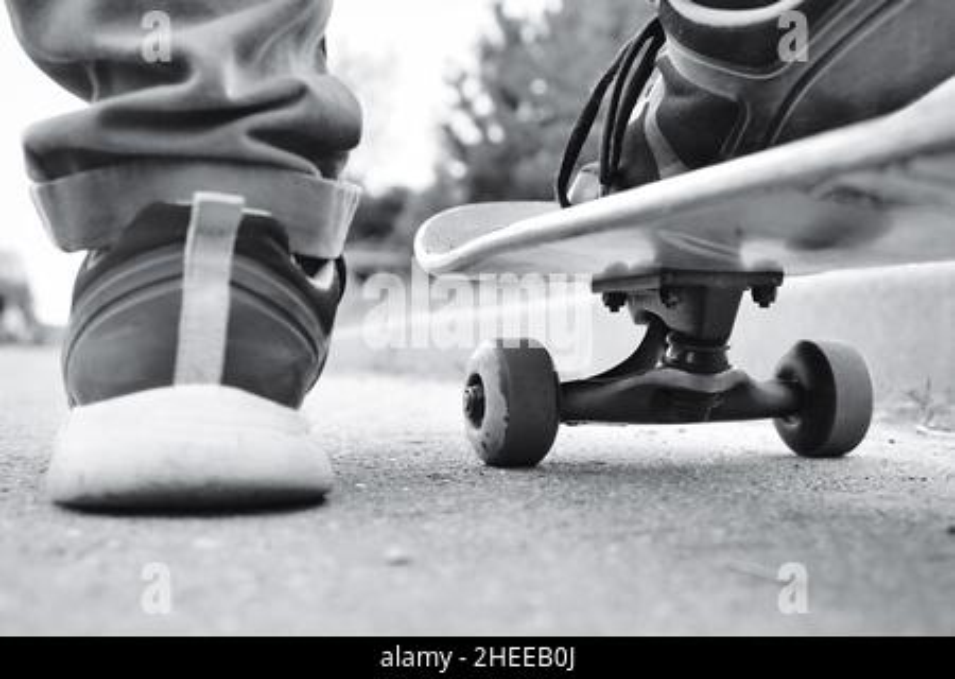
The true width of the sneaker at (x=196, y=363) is 9.4 centimetres.
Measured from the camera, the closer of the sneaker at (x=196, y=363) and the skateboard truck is the sneaker.
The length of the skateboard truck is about 20.5 centimetres.
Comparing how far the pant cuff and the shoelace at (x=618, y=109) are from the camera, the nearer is the pant cuff.
